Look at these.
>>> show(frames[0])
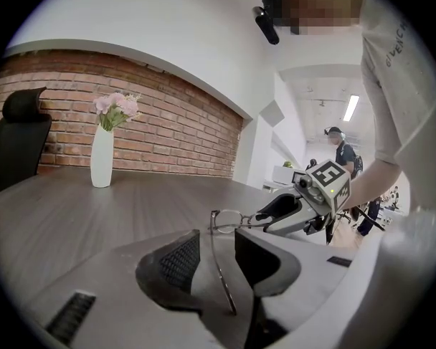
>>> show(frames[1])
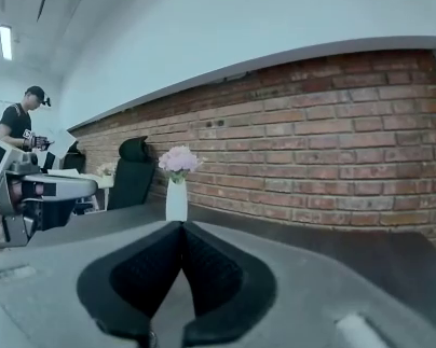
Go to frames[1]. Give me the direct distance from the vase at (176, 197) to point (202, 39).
2.7 feet
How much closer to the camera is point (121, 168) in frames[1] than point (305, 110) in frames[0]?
4.7 feet
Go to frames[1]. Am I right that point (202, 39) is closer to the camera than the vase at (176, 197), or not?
nope
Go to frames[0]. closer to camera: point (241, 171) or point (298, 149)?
point (241, 171)
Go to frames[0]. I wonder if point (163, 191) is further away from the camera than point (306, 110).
nope
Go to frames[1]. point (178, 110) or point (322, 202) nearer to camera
point (322, 202)
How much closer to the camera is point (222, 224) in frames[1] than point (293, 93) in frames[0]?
4.5 feet
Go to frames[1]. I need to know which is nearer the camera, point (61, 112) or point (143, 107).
point (143, 107)
